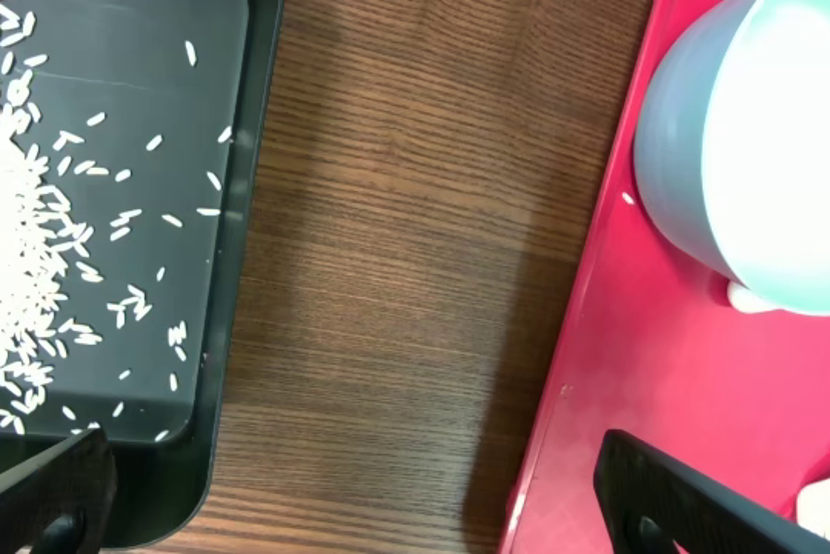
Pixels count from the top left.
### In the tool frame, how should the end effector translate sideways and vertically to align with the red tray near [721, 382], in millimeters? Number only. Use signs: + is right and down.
[166, 70]

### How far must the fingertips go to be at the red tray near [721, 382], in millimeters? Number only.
212

